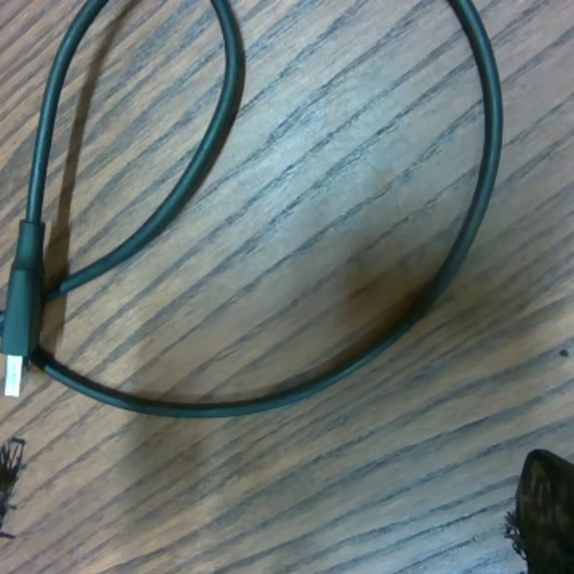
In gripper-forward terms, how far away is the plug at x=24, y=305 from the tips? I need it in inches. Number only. 2
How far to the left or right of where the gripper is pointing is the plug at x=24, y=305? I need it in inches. 3 to the left
